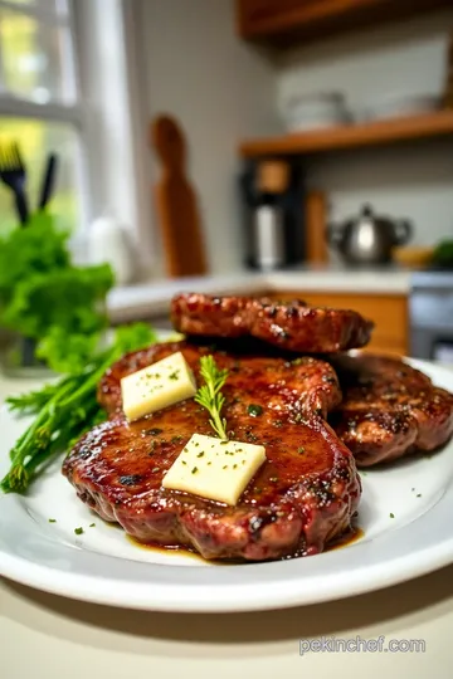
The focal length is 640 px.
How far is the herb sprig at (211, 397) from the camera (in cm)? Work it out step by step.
Opposite edges: (205, 355), (225, 440)
True size ≈ 4.5 cm
Size in the image = sqrt((225 - 205)^2 + (440 - 355)^2) = 87 px
Distance = focal length * true size / size in the image = 640 * 4.5 / 87 = 33.1 cm
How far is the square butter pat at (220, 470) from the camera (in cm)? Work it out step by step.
Opposite edges: (162, 486), (265, 449)
True size ≈ 4.4 cm
Size in the image = sqrt((265 - 162)^2 + (486 - 449)^2) = 109 px
Distance = focal length * true size / size in the image = 640 * 4.4 / 109 = 25.8 cm
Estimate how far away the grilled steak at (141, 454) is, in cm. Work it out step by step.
Opposite edges: (62, 465), (356, 467)
True size ≈ 12.6 cm
Size in the image = sqrt((356 - 62)^2 + (467 - 465)^2) = 294 px
Distance = focal length * true size / size in the image = 640 * 12.6 / 294 = 27.4 cm
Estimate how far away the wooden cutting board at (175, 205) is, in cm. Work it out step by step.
Opposite edges: (162, 114), (189, 276)
True size ≈ 31.2 cm
Size in the image = sqrt((189 - 162)^2 + (276 - 114)^2) = 164 px
Distance = focal length * true size / size in the image = 640 * 31.2 / 164 = 121.8 cm
